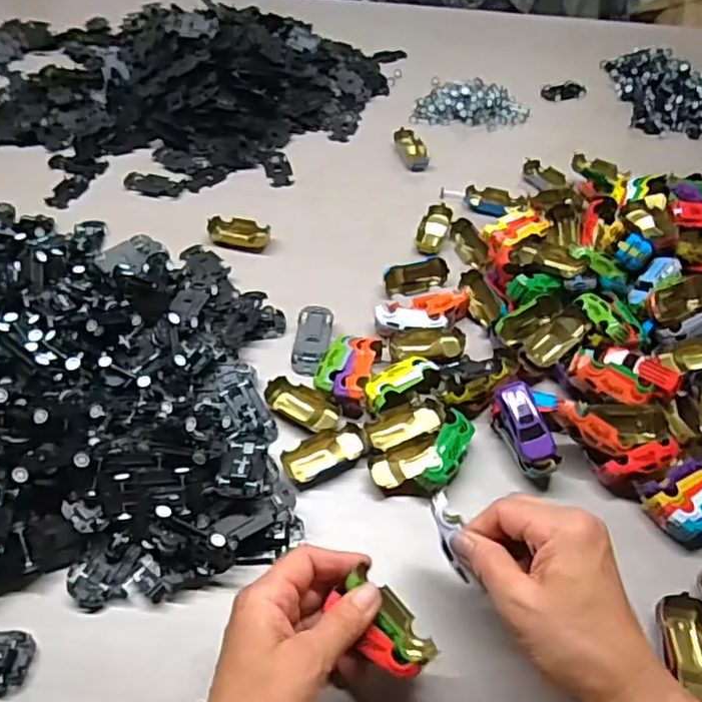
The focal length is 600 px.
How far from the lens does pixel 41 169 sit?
0.670m

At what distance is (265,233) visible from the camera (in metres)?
0.611

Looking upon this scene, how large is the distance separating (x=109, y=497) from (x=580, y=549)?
290 mm

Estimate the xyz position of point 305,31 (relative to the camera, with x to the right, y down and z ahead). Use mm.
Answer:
(-66, -465, 872)

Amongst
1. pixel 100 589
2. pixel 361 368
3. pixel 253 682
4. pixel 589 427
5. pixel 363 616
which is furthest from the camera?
pixel 361 368

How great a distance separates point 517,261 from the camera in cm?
56.0

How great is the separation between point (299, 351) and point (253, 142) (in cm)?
32.0

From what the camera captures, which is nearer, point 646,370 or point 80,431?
point 80,431

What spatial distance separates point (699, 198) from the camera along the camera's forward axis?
1.977ft

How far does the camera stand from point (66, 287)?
482mm

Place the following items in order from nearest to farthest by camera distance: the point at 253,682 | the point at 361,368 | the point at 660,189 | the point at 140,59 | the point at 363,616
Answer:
1. the point at 253,682
2. the point at 363,616
3. the point at 361,368
4. the point at 660,189
5. the point at 140,59

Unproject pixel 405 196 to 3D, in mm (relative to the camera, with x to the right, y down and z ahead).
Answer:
(60, -171, 665)

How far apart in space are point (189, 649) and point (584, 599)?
0.237m

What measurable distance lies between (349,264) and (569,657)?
15.91 inches

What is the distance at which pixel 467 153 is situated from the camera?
0.724 meters

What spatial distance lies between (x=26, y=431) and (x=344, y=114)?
1.779 feet

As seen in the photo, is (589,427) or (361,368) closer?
(589,427)

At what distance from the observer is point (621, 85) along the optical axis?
831 millimetres

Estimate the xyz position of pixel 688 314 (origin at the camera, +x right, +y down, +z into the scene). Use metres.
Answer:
(0.296, -0.032, 0.523)

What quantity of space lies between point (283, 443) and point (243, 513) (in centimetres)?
7.1

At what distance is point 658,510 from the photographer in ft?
1.373

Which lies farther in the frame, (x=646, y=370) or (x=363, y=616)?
(x=646, y=370)

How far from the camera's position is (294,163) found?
705mm
